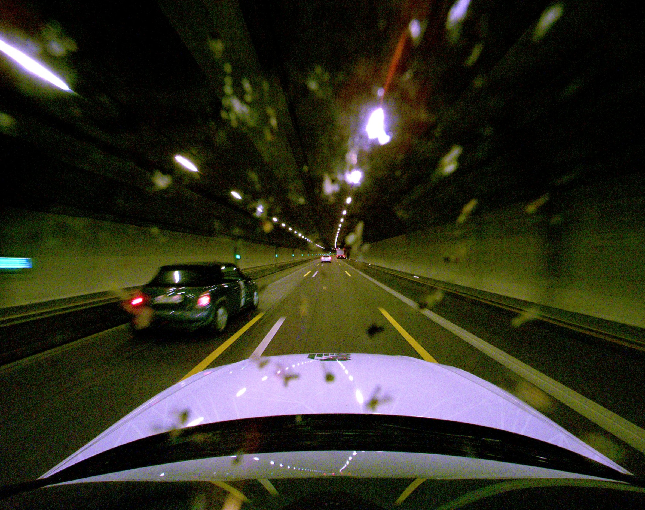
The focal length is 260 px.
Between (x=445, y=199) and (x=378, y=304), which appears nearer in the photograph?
(x=378, y=304)

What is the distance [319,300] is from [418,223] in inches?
430

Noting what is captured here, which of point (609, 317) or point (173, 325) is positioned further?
point (609, 317)

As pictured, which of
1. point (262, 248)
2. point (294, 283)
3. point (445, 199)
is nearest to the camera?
point (445, 199)

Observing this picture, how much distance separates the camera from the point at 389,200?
17.6m

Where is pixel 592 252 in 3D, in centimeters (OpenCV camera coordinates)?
(624, -5, 601)

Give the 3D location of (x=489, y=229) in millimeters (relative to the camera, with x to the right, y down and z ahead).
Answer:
(6334, -956, 9911)

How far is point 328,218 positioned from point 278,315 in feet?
70.3

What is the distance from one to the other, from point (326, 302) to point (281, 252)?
145 feet

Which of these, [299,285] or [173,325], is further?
[299,285]

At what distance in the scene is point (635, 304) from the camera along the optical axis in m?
5.00

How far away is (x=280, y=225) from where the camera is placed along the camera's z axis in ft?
101

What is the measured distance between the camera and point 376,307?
296 inches

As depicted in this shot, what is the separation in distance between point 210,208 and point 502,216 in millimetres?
16696

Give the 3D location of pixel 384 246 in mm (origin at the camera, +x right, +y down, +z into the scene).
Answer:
(6917, -900, 29396)

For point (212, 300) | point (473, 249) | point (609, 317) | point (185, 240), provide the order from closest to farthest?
1. point (212, 300)
2. point (609, 317)
3. point (473, 249)
4. point (185, 240)

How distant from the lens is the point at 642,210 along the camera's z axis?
16.5ft

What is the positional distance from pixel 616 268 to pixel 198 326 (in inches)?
328

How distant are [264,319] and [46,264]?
8.66 meters

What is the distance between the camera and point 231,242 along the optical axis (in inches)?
1016

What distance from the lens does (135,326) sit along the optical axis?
3.68 meters

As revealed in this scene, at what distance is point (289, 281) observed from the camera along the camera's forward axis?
1492 centimetres

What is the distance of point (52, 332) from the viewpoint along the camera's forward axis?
4.59 meters
